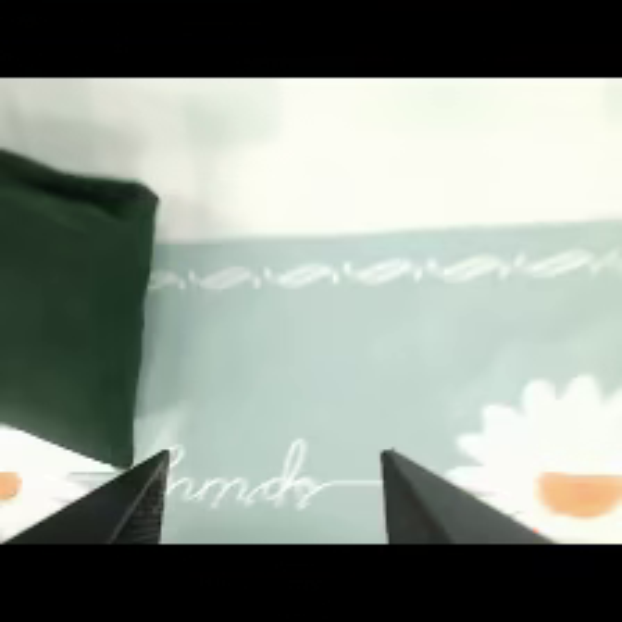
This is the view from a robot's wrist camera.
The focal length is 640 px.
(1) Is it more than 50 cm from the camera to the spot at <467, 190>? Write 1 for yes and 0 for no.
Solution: 0
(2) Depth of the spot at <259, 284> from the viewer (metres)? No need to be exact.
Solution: 0.30 m
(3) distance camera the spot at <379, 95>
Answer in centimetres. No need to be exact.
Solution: 26 cm
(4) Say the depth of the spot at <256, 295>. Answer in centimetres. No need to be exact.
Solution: 30 cm
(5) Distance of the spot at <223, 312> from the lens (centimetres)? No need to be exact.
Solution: 31 cm
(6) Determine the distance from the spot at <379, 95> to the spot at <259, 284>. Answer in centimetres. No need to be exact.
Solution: 10 cm
